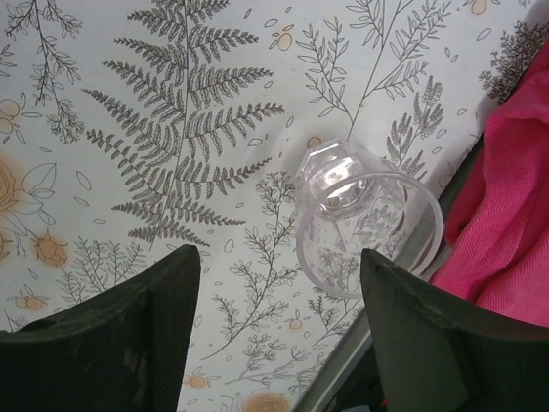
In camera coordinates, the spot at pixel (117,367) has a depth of 3 in.
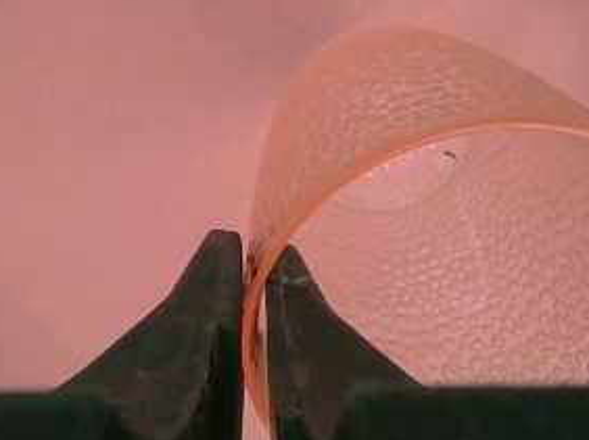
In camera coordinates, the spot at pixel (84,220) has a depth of 11 in.
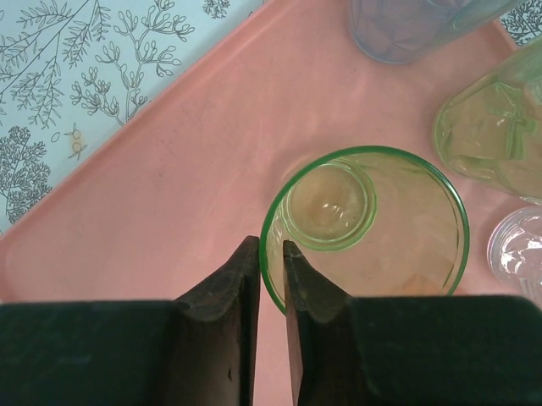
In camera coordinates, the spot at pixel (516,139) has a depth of 5 in.
